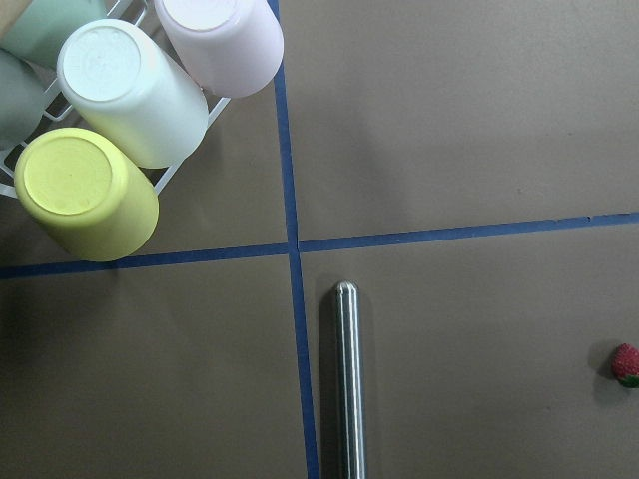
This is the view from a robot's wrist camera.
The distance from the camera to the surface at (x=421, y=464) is 0.394 m.
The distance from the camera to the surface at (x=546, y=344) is 0.404 m.
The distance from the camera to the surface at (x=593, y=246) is 0.413 m.
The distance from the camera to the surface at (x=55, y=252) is 0.402 m.
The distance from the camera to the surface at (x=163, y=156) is 0.312 m.
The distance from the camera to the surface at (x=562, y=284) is 0.409 m.
